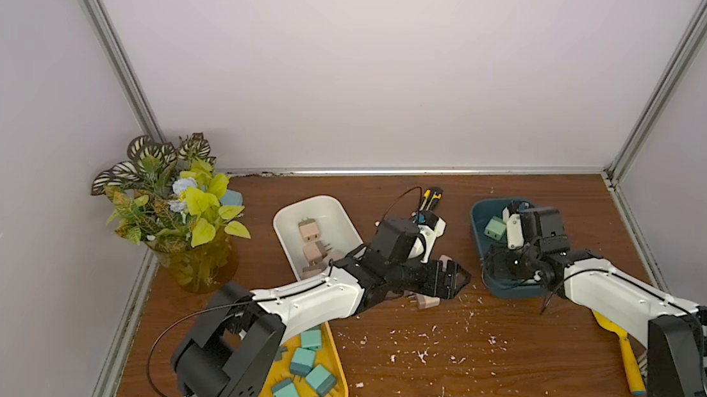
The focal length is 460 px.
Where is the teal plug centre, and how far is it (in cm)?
(302, 360), 88.7 cm
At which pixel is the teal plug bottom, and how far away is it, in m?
(321, 380), 0.856 m
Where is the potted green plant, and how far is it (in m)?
(174, 200), 0.848 m
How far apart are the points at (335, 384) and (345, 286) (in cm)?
31.0
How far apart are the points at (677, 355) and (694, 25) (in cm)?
77.3
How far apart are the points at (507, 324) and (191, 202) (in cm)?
66.0
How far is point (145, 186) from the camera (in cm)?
93.7
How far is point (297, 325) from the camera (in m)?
0.56
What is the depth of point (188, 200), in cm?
82.8
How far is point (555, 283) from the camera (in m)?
0.69
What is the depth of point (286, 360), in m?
0.90
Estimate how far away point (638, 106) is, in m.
1.10
